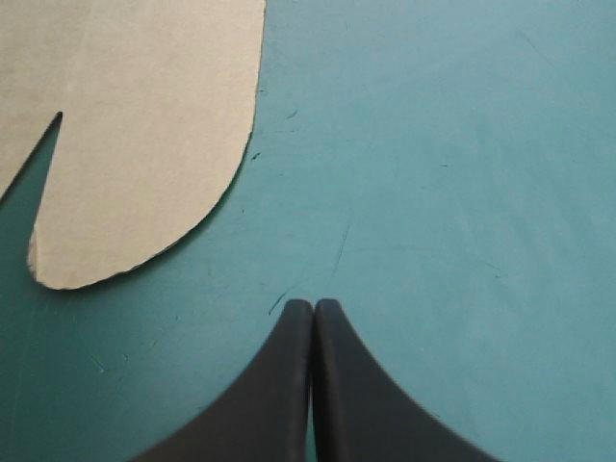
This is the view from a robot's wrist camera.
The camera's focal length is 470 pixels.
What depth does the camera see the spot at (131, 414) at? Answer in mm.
197
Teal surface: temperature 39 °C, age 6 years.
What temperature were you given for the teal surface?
The temperature given for the teal surface is 39 °C.
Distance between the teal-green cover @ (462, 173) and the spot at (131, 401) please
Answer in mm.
194
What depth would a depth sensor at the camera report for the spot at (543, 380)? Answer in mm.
215
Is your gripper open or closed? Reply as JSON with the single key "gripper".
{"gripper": "closed"}
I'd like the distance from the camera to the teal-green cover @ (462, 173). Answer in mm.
256
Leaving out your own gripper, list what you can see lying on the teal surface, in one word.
Cardboard
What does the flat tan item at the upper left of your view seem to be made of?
It seems to be made of cardboard.
